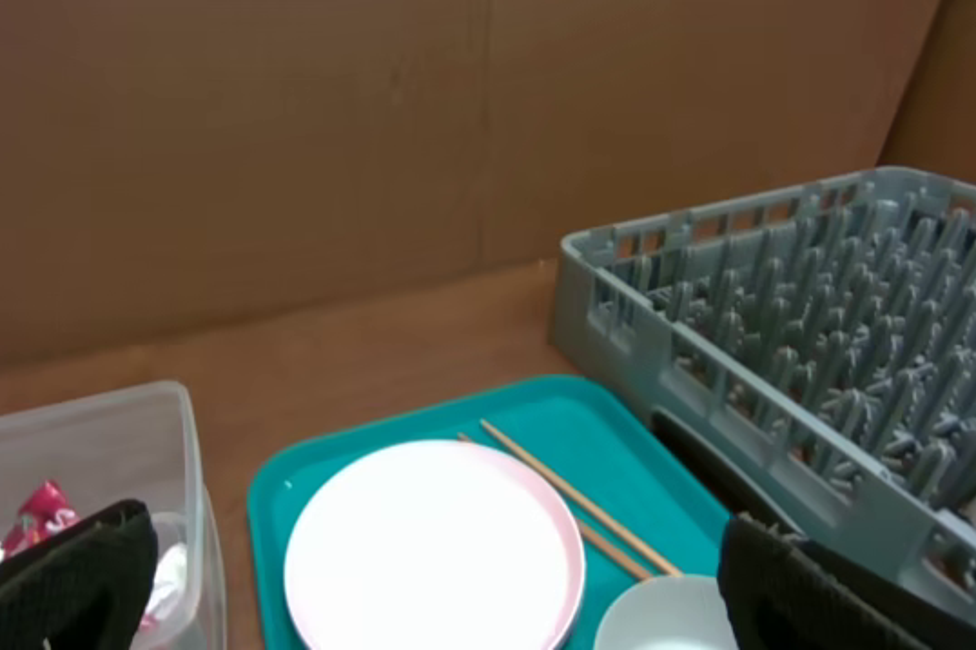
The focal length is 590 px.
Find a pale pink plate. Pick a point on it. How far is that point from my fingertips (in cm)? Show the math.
Where the fingertips would meet: at (435, 533), depth ~ 9.5 cm
Pale pink plate: at (436, 549), depth ~ 38.9 cm
Ahead = object depth - fingertip depth = 38.9 - 9.5 = 29.4 cm
Right of the fingertips ~ -0.3 cm
Down from the fingertips ~ 11.4 cm
Straight-line distance = sqrt(ahead**2 + right**2 + down**2) = sqrt(29.4**2 + (-0.3)**2 + 11.4**2) = 31.5 cm
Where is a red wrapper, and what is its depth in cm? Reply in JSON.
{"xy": [46, 514], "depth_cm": 30.5}
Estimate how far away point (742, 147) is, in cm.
77.8
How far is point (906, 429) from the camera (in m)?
0.444
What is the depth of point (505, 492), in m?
0.418
